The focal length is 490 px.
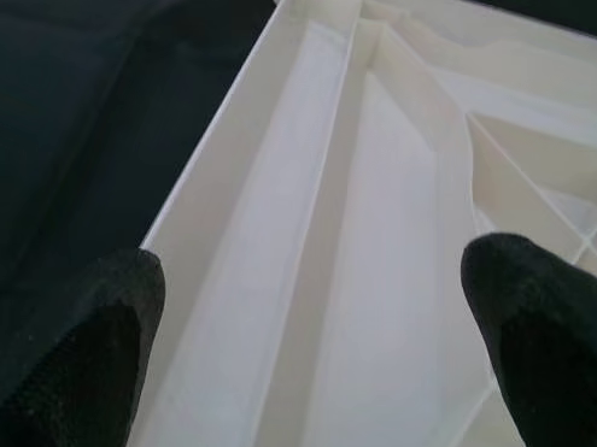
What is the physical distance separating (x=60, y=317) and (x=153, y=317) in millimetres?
26

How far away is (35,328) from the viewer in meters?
0.066

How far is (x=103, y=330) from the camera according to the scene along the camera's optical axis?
71mm

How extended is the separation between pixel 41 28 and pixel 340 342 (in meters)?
0.236

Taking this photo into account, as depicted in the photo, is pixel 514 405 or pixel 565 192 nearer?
pixel 514 405

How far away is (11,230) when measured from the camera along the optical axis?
176mm

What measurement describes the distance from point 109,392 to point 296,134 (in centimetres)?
18.1

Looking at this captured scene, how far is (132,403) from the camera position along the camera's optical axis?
84 millimetres

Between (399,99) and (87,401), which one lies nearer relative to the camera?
(87,401)

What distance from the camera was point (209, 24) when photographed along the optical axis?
0.997ft

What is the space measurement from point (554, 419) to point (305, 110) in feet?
0.657

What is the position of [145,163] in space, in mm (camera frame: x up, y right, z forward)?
(27, -68, 213)

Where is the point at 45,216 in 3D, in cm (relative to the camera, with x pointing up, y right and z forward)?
(0.3, -9.9, 18.4)

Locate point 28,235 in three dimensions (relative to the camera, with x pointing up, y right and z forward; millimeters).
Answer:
(-5, -101, 177)

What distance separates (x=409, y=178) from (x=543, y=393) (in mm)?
169

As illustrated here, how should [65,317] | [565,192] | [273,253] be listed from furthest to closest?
[565,192] → [273,253] → [65,317]

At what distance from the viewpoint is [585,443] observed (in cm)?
6.9

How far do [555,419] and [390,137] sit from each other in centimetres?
19.8

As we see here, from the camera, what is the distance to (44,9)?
274mm

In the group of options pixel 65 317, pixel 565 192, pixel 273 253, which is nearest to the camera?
pixel 65 317

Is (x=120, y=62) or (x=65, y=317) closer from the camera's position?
(x=65, y=317)

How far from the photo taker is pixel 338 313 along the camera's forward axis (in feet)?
0.595

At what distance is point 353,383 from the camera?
0.165 meters
